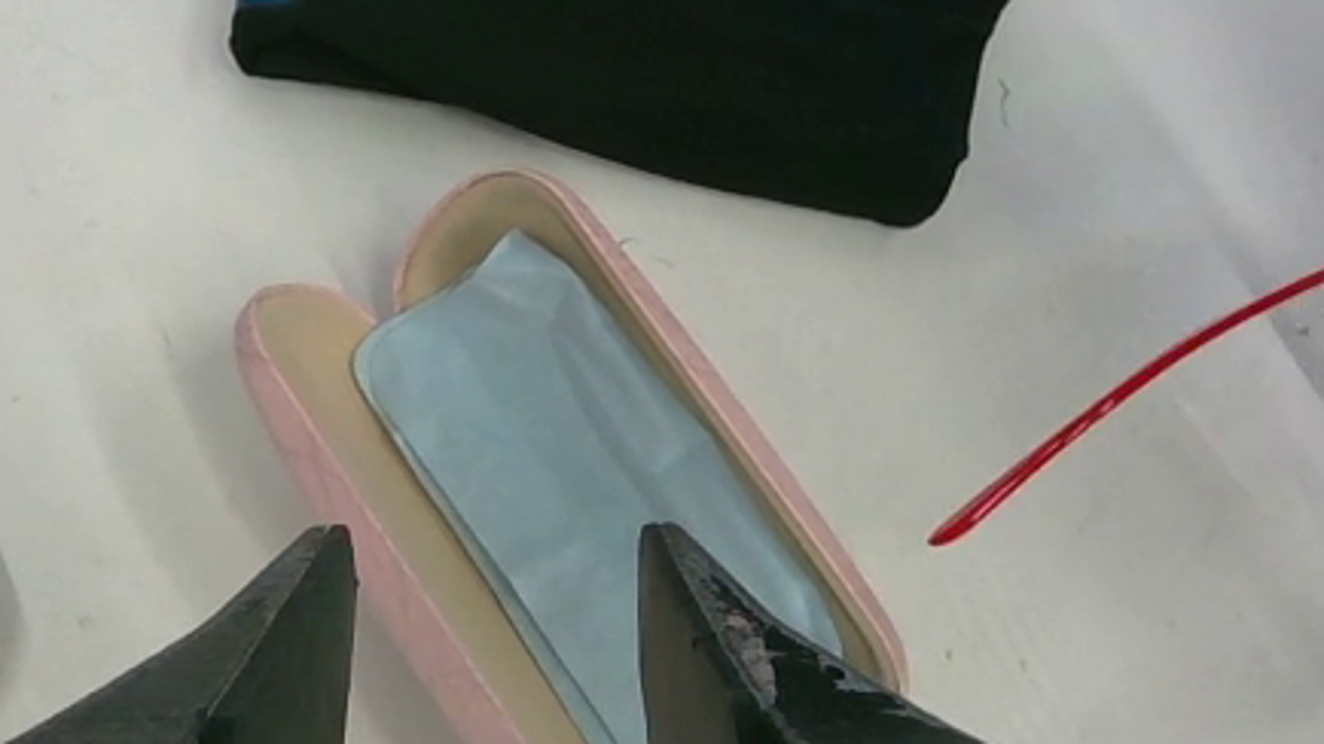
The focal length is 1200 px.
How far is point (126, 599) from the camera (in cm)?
27.8
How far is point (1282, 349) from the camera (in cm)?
34.8
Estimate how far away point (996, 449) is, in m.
0.324
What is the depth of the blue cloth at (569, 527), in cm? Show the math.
Physical size ≈ 6.3 cm
Edge pixels: (492, 582), (706, 431)
Size in the image = √((706 - 492)² + (582 - 431)²) = 262 px
Distance = focal length × physical size / size in the image = 1200 × 6.3 / 262 = 28.9 cm
